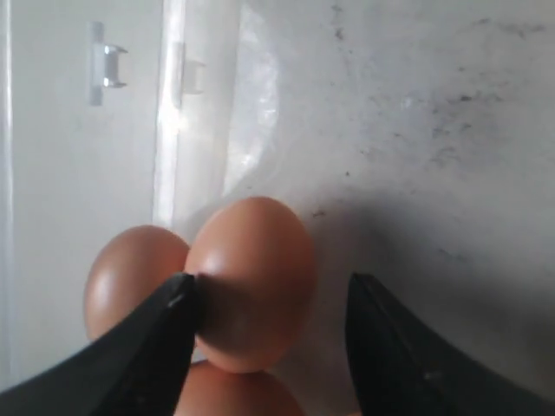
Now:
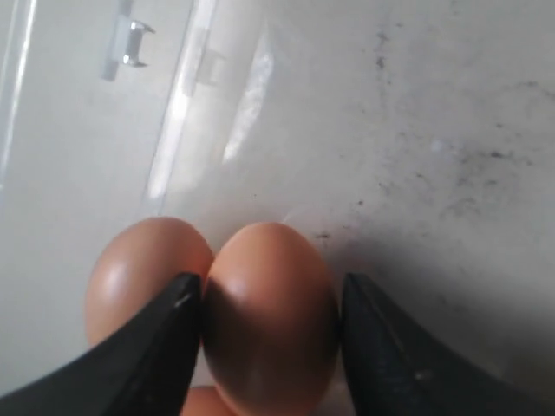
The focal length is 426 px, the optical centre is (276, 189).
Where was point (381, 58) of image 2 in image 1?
[339, 30]
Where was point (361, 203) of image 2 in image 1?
[348, 173]
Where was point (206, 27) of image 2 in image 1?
[181, 40]
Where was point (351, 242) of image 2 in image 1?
[346, 213]
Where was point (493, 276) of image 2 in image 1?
[486, 219]
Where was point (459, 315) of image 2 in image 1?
[461, 264]
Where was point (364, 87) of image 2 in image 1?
[329, 62]
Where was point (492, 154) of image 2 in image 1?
[460, 99]
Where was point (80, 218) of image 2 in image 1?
[102, 242]
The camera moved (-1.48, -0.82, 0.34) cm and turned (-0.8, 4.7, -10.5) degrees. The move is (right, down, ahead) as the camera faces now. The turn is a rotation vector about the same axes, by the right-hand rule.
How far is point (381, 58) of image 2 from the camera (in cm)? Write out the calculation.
Same point in image 1: (339, 30)
Lens distortion: small
Without the rotation = (339, 30) rotated by (0.8, -4.7, 10.5) degrees = (332, 36)
Disparity in x = 332 - 381 = -49 px
Pixels from centre = 332 - 276 = 56 px
Depth = (focal length * move right - pixels from centre * move ahead) / disparity = (426 * (-1.48) - 56 * 0.34) / (-49) = (-630.48 - 19.04) / (-49) = -649.52 / (-49) = 13.3 cm
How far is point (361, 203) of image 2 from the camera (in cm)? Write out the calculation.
Same point in image 1: (348, 173)
Lens distortion: small
Without the rotation = (348, 173) rotated by (0.8, -4.7, 10.5) degrees = (315, 177)
Disparity in x = 315 - 361 = -46 px
Pixels from centre = 315 - 276 = 39 px
Depth = (focal length * move right - pixels from centre * move ahead) / disparity = (426 * (-1.48) - 39 * 0.34) / (-46) = (-630.48 - 13.26) / (-46) = -643.74 / (-46) = 14.0 cm
